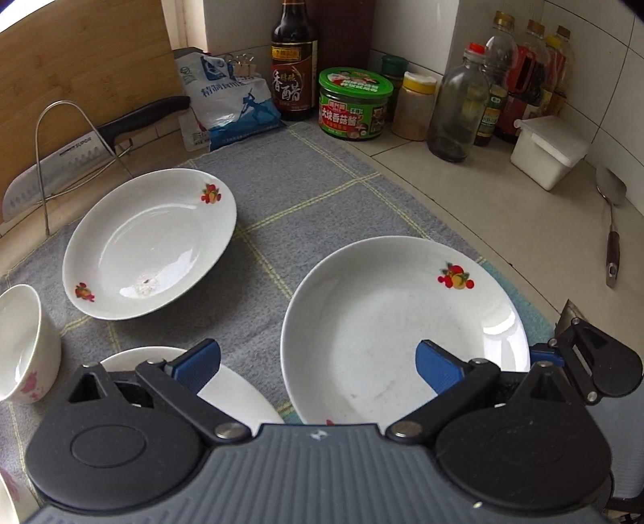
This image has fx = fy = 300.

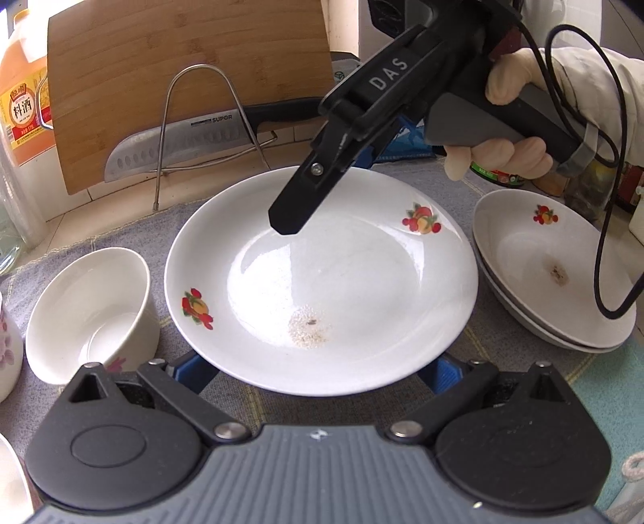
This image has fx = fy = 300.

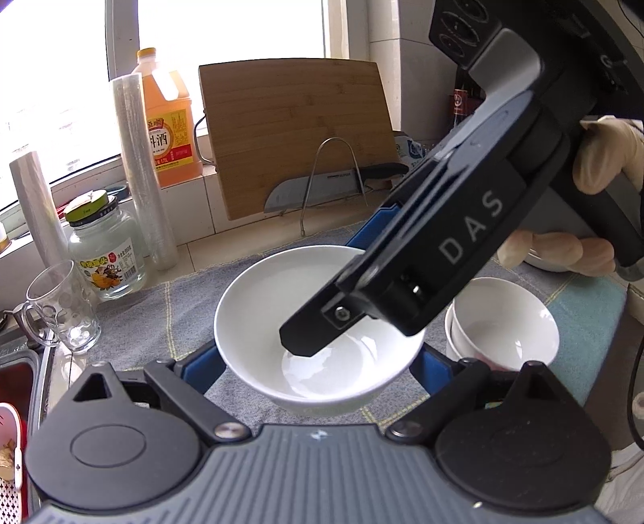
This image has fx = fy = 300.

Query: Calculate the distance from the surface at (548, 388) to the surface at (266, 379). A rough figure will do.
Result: 13 centimeters
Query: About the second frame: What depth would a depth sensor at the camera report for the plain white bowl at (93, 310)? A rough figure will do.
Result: 18 centimeters
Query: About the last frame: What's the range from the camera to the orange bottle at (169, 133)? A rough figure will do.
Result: 40 centimeters
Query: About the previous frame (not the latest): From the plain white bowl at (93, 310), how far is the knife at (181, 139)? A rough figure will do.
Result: 19 centimeters
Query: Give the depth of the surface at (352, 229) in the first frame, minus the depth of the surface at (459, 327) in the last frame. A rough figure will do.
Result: 8 centimeters
